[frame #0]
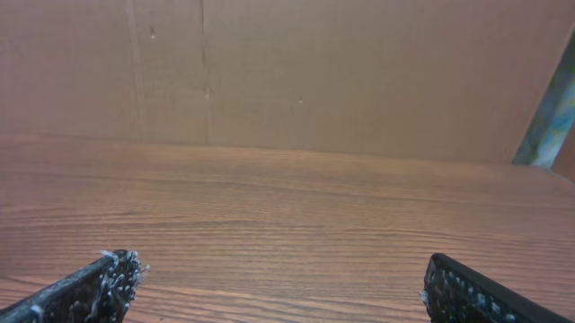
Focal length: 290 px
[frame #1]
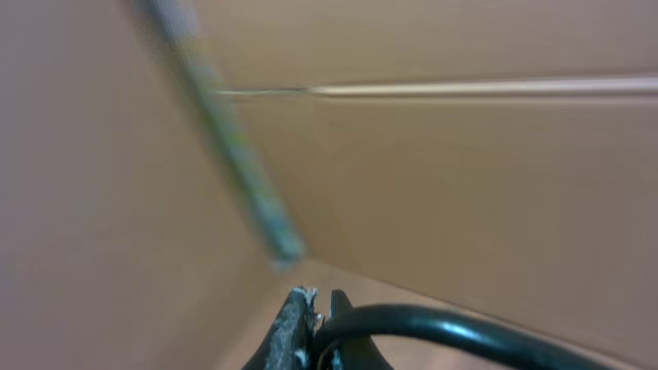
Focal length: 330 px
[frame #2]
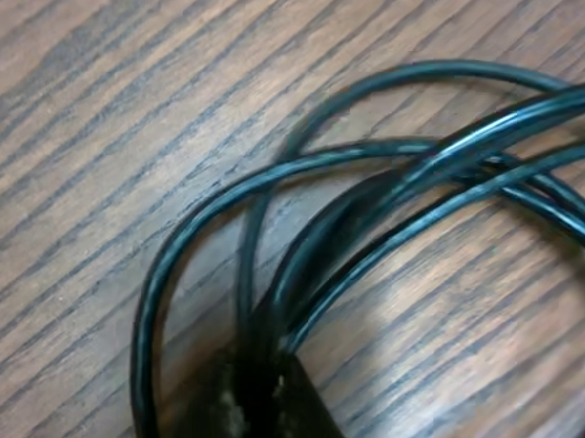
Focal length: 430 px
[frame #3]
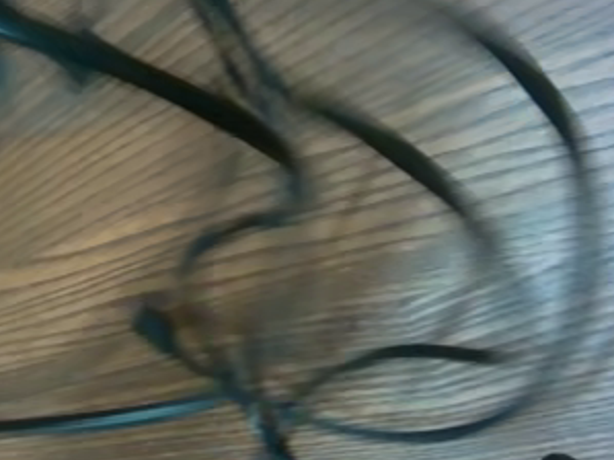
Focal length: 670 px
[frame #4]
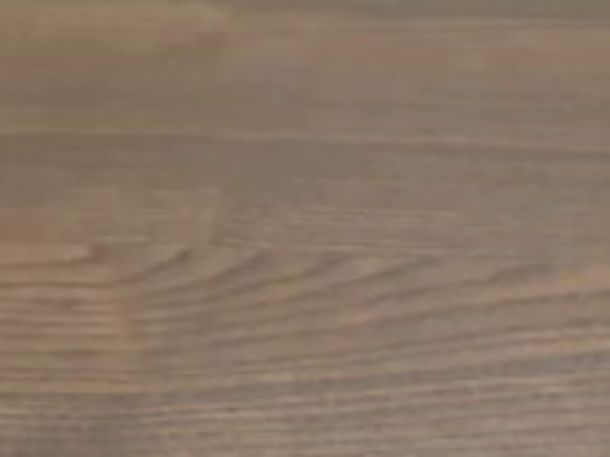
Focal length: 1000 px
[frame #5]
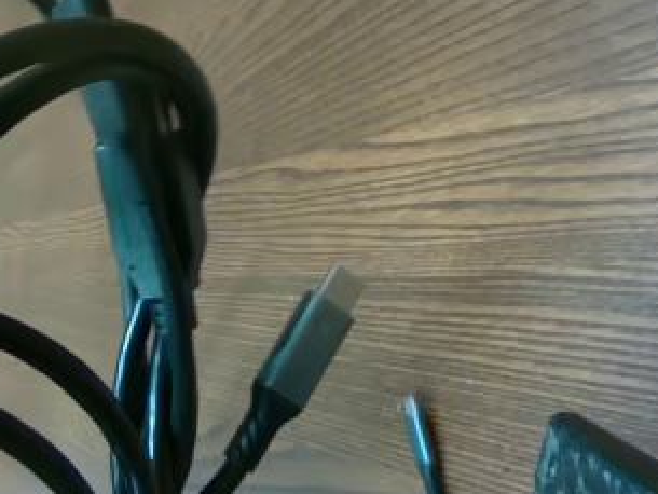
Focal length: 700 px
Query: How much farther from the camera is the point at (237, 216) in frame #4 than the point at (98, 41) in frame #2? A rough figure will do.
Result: 31 cm
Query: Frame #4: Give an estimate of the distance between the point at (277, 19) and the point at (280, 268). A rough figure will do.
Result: Approximately 24 cm
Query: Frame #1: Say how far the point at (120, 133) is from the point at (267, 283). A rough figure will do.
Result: Approximately 45 cm
